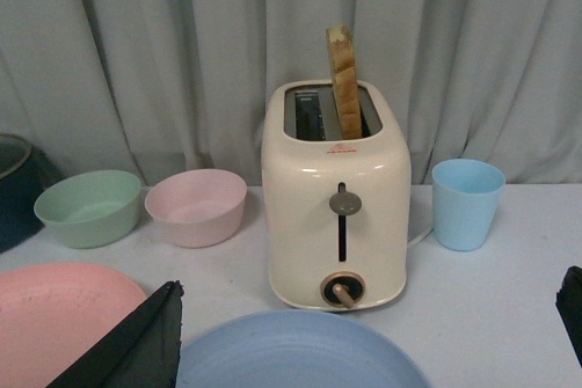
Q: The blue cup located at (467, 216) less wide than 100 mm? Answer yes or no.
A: yes
